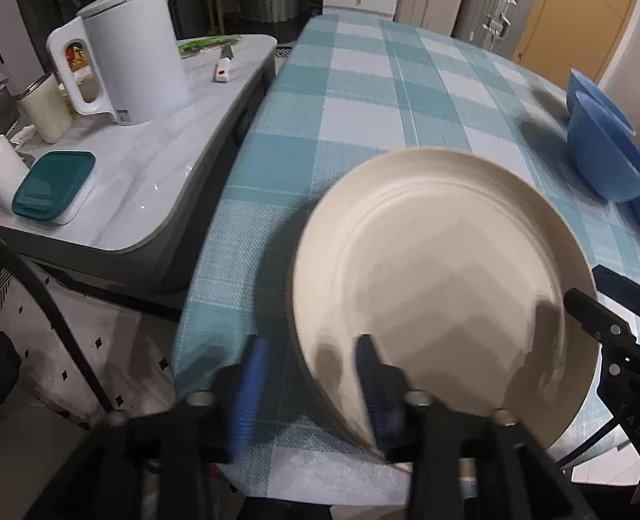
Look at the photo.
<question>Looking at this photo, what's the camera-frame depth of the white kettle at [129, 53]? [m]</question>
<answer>Approximately 0.267 m.</answer>
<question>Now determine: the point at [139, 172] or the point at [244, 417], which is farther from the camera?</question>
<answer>The point at [139, 172].</answer>
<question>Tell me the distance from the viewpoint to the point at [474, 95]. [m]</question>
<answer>Approximately 0.313 m.</answer>
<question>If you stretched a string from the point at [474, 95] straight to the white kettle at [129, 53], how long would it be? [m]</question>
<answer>Approximately 0.477 m.</answer>
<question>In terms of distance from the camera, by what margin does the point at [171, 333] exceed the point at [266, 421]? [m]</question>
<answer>Approximately 0.431 m.</answer>
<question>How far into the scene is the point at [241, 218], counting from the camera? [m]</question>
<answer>Approximately 0.192 m.</answer>
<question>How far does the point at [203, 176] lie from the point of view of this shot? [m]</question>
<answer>Approximately 0.358 m.</answer>
